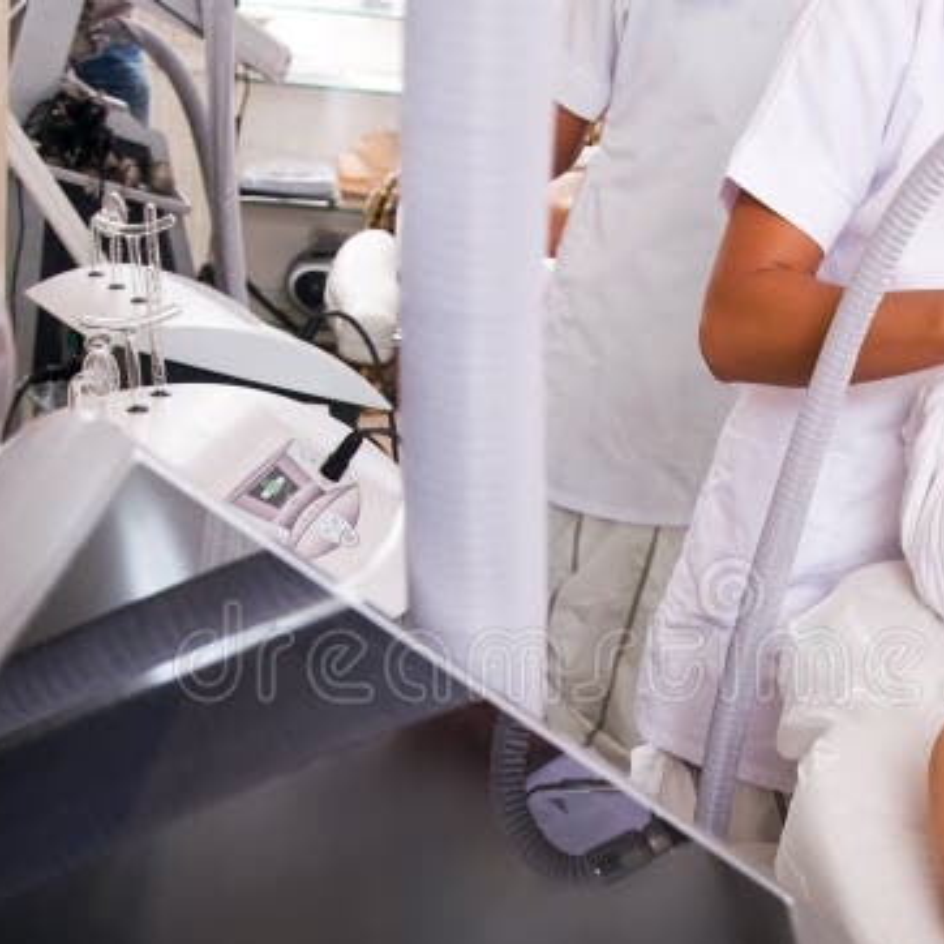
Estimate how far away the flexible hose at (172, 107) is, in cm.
177.3
